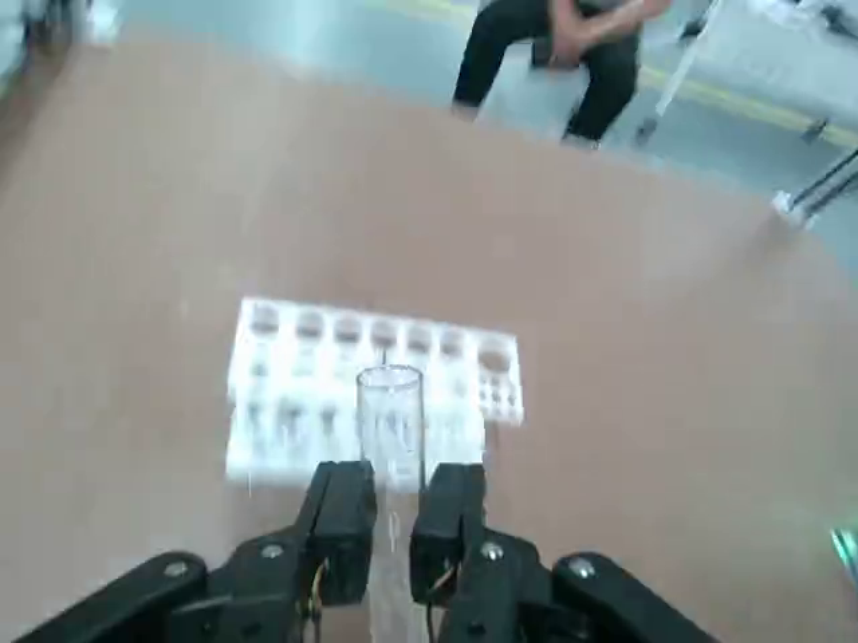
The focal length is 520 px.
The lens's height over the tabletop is 0.44 metres.
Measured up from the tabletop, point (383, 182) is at 0.00 metres.
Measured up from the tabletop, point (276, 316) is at 0.10 metres.
